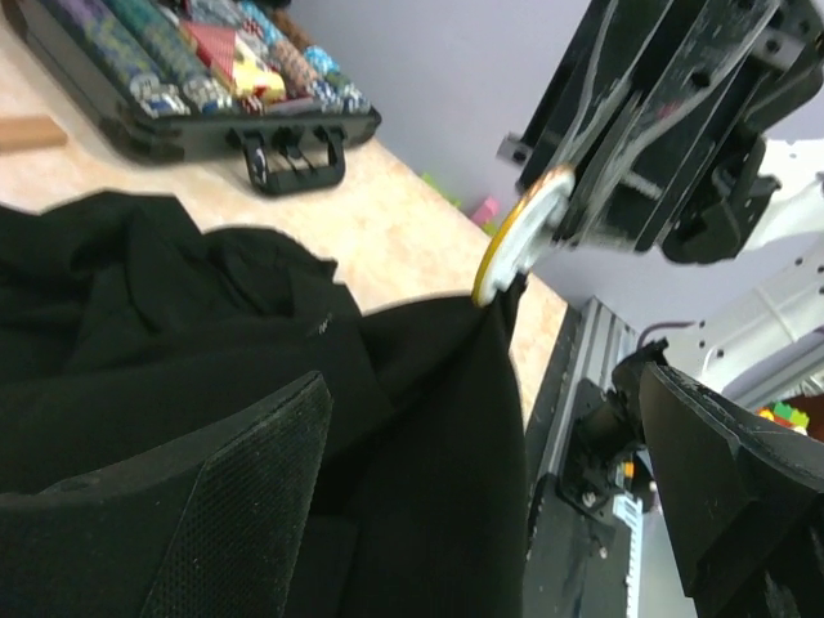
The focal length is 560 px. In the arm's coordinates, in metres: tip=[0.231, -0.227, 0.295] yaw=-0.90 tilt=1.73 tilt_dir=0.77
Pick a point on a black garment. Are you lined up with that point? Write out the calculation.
Black garment: at (126, 322)
Going straight down, the gripper lands: below the picture
Error right in the picture ≈ -0.131 m
Error up in the picture ≈ 0.170 m
Picture right, in the arm's axes = (cos(yaw), sin(yaw)) = (cos(-0.90), sin(-0.90)) = (0.622, -0.783)
Picture up, in the arm's axes = (-sin(yaw), cos(yaw)) = (0.783, 0.622)
Move = error right * picture right + error up * picture up = -0.131 * (0.622, -0.783) + 0.170 * (0.783, 0.622) = (0.052, 0.208) m
New position = tip + move = (0.231, -0.227) + (0.052, 0.208) = (0.283, -0.019) m
Distance to move = sqrt(0.052^2 + 0.208^2) = 0.214 m
Lined up (within 0.02 m)? 0.214 >= 0.02, so no
